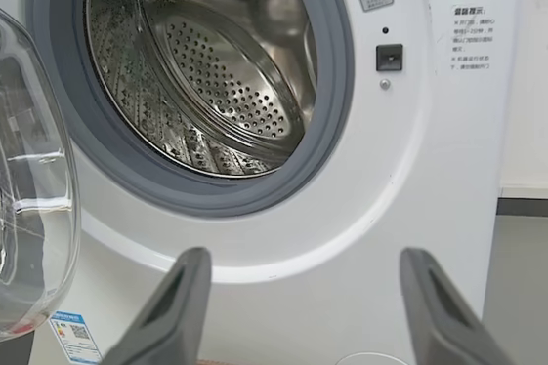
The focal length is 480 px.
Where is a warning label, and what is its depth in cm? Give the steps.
Location: (471, 21)
Edges: (471, 69), (474, 6)
Size in the image = √((474 - 471)² + (69 - 6)²) = 63 px
True size ≈ 4.5 cm
Depth = focal length × true size / size in the image = 480 × 4.5 / 63 = 34.3 cm
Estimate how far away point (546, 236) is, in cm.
98.5
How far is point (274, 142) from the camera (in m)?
0.891
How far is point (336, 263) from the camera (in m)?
0.516
